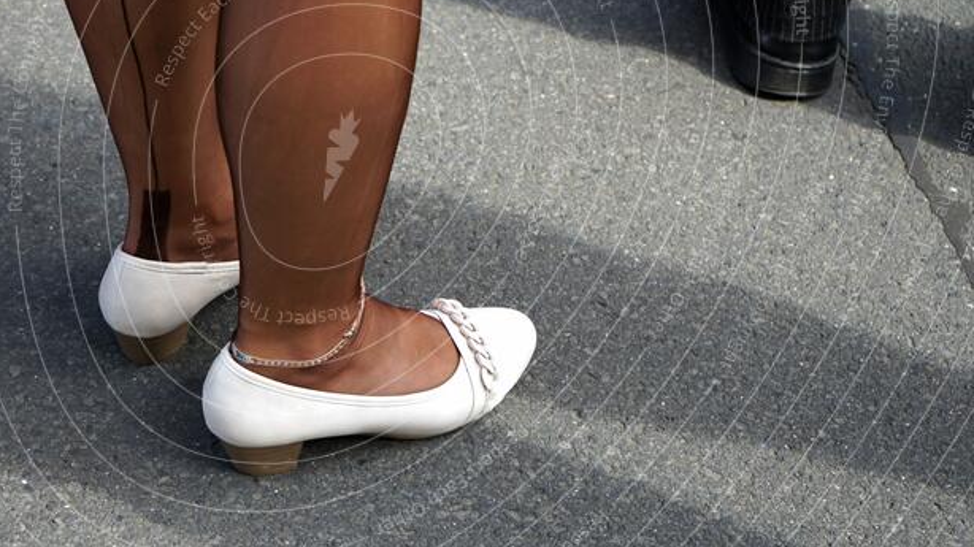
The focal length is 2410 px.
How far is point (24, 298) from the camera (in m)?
1.81
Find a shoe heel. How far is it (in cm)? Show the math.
Position in the image: (264, 459)
Opposite edges: (230, 459), (299, 460)
Size in the image = sqrt((299 - 230)^2 + (460 - 459)^2) = 69 px
Real size ≈ 4.7 cm
Depth = focal length * real size / size in the image = 2410 * 4.7 / 69 = 164.2 cm
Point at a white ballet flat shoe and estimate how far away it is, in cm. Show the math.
Position in the image: (333, 414)
Opposite edges: (216, 433), (530, 354)
Size in the image = sqrt((530 - 216)^2 + (433 - 354)^2) = 324 px
Real size ≈ 22.4 cm
Depth = focal length * real size / size in the image = 2410 * 22.4 / 324 = 166.6 cm
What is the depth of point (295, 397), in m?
1.64
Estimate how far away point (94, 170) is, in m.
1.93
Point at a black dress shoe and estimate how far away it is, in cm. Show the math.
Position in the image: (771, 53)
Opposite edges: (709, 11), (828, 87)
Size in the image = sqrt((828 - 709)^2 + (87 - 11)^2) = 141 px
Real size ≈ 11.8 cm
Depth = focal length * real size / size in the image = 2410 * 11.8 / 141 = 201.7 cm
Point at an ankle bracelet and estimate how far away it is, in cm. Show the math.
Position in the image: (314, 360)
Opposite edges: (243, 365), (360, 324)
Size in the image = sqrt((360 - 243)^2 + (365 - 324)^2) = 124 px
Real size ≈ 8.4 cm
Depth = focal length * real size / size in the image = 2410 * 8.4 / 124 = 163.3 cm
